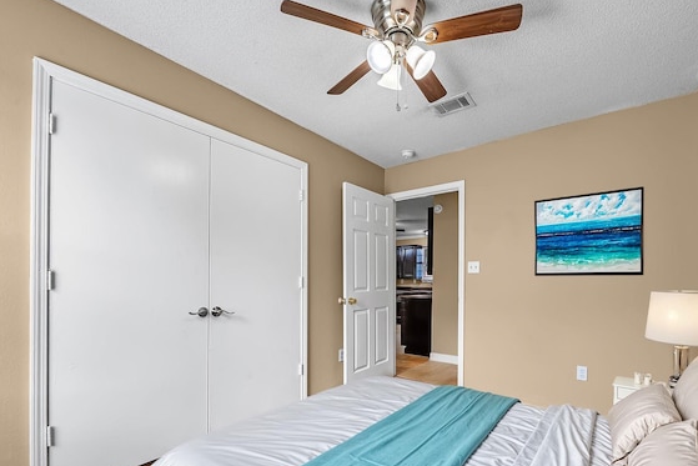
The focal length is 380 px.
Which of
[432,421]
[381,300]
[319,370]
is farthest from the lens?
[381,300]

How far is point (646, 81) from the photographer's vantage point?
2.48m

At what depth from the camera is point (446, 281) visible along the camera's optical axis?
5313 millimetres

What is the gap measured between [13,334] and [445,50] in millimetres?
2659

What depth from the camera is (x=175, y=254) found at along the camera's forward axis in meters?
2.46

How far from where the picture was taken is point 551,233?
321cm

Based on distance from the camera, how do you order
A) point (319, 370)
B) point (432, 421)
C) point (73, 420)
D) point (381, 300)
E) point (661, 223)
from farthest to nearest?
point (381, 300) → point (319, 370) → point (661, 223) → point (73, 420) → point (432, 421)

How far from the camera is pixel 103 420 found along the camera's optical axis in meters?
2.11

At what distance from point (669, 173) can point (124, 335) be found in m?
3.82

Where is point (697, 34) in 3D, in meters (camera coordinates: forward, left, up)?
(1.97, -1.88, 1.07)

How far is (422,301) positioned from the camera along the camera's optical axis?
562 cm

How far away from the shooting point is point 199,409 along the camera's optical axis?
2544mm

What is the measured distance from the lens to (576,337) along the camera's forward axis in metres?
3.02

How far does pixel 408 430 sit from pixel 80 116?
7.42 ft

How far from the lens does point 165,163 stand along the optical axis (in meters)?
2.45

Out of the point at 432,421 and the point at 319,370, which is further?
the point at 319,370

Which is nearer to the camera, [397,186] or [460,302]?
[460,302]

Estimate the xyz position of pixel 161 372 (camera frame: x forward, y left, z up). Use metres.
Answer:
(2.37, 1.14, -0.86)

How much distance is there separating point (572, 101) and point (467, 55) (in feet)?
3.66

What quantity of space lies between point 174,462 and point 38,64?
77.7 inches

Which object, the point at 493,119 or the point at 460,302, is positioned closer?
the point at 493,119

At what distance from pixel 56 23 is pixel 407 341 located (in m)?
5.12

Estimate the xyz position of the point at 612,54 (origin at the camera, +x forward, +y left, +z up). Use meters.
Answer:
(2.18, -1.56, 1.05)
